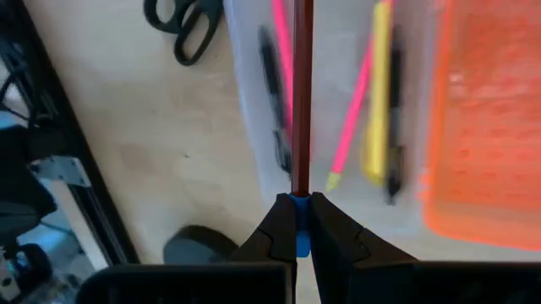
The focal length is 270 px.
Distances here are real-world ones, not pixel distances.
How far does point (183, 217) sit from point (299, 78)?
335 mm

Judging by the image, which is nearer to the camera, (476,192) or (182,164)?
(476,192)

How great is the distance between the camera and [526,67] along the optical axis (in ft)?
0.538

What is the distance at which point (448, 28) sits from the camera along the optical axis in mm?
172

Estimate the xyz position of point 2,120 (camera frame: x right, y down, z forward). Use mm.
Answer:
(-405, -52, 406)

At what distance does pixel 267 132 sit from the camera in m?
0.263

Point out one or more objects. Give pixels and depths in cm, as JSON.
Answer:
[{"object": "dark red pencil", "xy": [302, 93], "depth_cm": 10.0}]

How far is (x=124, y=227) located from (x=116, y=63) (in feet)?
0.942

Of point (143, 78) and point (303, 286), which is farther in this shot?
point (303, 286)

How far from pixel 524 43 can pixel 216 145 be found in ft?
0.844

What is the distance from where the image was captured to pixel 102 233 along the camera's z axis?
0.472 m

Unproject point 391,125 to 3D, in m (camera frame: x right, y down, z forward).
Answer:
(0.093, -0.023, 0.213)

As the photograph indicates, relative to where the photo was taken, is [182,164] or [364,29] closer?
[364,29]

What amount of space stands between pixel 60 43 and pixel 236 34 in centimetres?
25.3

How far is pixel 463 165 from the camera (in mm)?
201

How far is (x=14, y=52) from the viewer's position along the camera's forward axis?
33.8cm

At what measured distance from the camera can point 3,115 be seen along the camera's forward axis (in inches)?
15.75

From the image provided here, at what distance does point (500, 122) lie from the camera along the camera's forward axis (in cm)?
18.1
